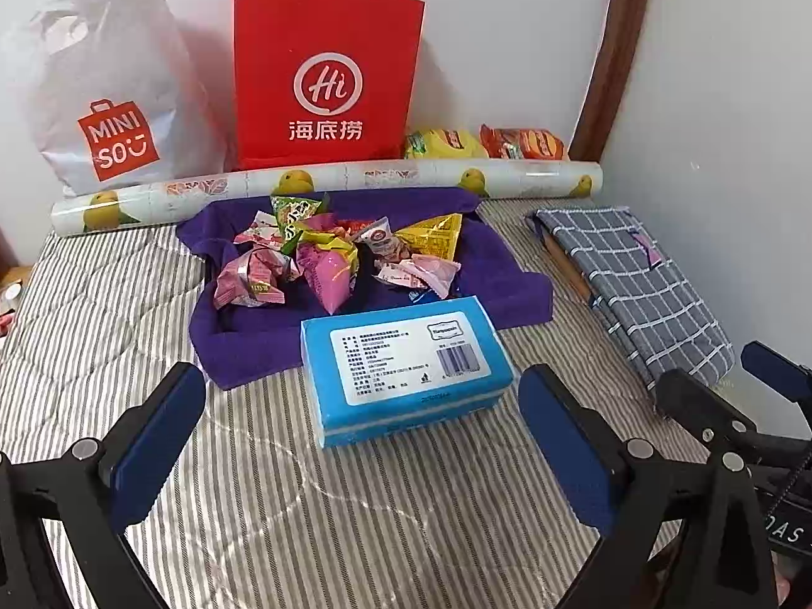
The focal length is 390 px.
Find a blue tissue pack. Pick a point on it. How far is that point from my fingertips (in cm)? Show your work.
Where the fingertips would meet: pixel (361, 358), depth ≈ 13.1 cm
Blue tissue pack: pixel (408, 366), depth ≈ 27.7 cm
Forward = object depth - fingertip depth = 27.7 - 13.1 = 14.6 cm
Right of the fingertips ≈ 3.5 cm
Down from the fingertips ≈ 4.5 cm
Straight-line distance = √(forward² + right² + down²) = √(14.6² + 3.5² + 4.5²) = 15.7 cm
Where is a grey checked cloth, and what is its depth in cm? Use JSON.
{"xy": [643, 301], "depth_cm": 40.1}
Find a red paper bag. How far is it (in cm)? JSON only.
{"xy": [324, 60], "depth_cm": 41.7}
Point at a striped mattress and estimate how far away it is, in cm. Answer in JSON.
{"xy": [447, 528], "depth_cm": 23.4}
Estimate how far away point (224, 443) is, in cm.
26.8
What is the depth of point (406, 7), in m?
0.393
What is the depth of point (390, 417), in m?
0.262
